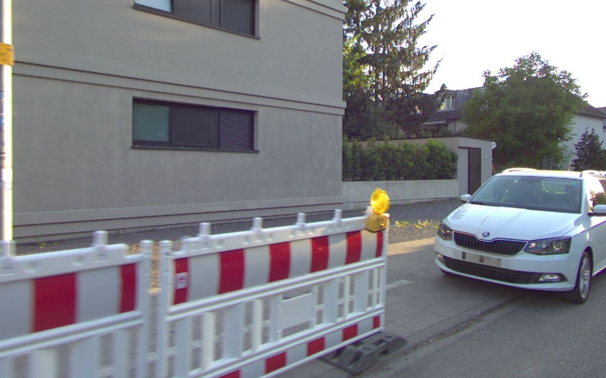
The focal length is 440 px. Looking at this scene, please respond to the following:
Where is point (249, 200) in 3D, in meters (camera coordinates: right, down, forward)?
(-1.38, 0.28, 11.19)

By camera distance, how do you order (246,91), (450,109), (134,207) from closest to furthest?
(134,207) < (246,91) < (450,109)

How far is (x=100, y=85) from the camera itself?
853cm

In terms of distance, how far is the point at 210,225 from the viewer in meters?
10.3

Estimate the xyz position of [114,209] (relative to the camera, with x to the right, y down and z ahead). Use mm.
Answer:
(-3850, 402, 8777)

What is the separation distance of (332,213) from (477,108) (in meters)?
21.9

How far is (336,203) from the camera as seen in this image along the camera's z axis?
1356 centimetres

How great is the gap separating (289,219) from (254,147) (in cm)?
206

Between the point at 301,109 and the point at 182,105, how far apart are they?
3.70 meters

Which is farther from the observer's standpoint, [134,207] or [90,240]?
[134,207]

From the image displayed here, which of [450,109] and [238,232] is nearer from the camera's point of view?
[238,232]

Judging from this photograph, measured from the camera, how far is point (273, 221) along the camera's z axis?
1116 centimetres

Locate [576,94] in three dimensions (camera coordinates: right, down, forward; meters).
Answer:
(18.62, -6.26, 31.10)

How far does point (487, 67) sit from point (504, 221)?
1172 inches

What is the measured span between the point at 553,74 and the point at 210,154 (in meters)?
28.9

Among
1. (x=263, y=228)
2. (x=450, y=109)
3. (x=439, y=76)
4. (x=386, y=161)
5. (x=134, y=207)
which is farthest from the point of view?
(x=450, y=109)

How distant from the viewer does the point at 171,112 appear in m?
9.88

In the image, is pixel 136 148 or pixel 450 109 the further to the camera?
pixel 450 109

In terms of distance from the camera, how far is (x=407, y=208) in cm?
1494

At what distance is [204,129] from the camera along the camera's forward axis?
1051 cm

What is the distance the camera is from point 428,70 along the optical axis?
35019mm

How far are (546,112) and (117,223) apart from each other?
27.8m

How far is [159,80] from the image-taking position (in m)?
9.38
